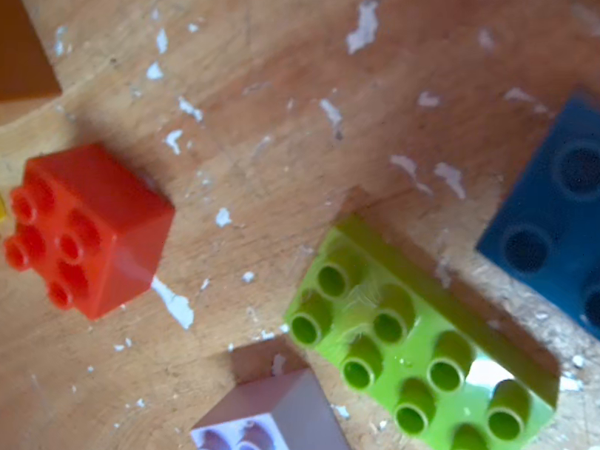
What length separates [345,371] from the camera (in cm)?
12.5

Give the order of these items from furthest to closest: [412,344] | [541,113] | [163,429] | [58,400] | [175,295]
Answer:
[58,400] → [163,429] → [175,295] → [412,344] → [541,113]

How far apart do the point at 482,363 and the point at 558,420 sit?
0.088 ft

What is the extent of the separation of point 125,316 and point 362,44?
12.3 cm

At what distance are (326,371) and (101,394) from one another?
10.2cm

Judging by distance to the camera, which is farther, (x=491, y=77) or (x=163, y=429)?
(x=163, y=429)

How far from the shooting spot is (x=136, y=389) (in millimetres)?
199

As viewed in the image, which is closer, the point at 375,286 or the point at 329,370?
the point at 375,286

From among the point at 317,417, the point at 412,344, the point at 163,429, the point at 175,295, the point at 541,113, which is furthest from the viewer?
the point at 163,429

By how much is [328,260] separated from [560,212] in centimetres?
5.7

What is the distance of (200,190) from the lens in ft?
0.49

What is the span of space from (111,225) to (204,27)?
0.05 m

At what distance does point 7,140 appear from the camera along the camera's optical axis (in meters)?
0.19

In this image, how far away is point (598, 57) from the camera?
8.2 cm

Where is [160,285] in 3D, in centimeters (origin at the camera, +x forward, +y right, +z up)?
(17.3, -4.0, -1.7)

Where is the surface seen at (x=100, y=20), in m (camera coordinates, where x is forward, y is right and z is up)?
(0.150, -0.049, 0.051)

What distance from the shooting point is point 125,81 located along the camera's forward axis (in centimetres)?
15.2

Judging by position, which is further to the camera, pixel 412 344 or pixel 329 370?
pixel 329 370

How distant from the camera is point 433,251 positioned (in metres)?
0.12

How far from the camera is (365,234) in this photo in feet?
0.39

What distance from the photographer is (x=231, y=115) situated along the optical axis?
0.445 ft

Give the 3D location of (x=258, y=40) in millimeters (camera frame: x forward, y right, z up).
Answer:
(124, -8, 41)

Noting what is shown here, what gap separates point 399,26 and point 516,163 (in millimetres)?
37
